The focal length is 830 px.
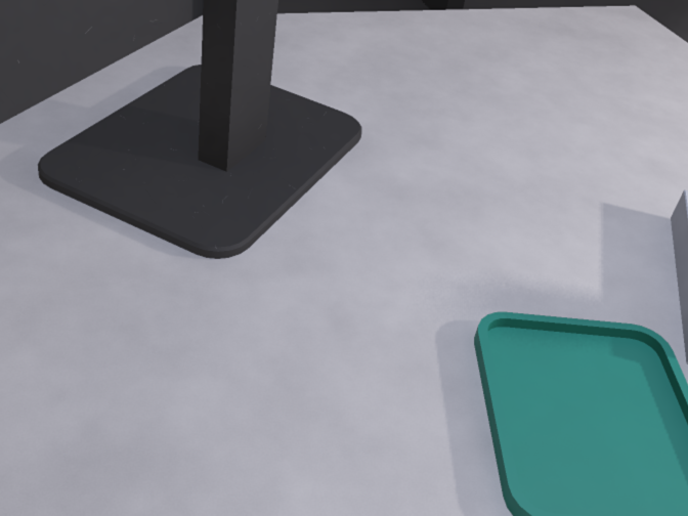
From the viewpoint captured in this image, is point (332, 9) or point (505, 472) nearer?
point (505, 472)

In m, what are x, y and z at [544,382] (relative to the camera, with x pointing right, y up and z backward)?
(0.119, -0.074, -0.492)

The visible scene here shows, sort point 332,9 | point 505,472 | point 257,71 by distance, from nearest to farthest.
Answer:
point 505,472 → point 257,71 → point 332,9

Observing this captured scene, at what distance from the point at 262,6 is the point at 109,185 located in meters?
0.161

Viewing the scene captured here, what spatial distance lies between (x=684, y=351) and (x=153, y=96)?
44.1 cm

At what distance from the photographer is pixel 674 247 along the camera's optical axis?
2.041ft

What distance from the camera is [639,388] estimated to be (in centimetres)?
49.9

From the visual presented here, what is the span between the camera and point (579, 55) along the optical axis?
875mm

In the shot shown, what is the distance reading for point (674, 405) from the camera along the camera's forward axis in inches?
19.36

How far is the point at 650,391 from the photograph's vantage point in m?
0.498

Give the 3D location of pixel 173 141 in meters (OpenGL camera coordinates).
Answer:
(-0.129, 0.088, -0.623)

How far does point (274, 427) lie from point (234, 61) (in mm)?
248

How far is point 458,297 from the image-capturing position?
1.789 ft

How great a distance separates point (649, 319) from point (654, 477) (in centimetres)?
13.7

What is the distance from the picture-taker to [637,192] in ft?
2.224

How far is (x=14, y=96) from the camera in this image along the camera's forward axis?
0.413 metres

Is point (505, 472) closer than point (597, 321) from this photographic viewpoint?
Yes
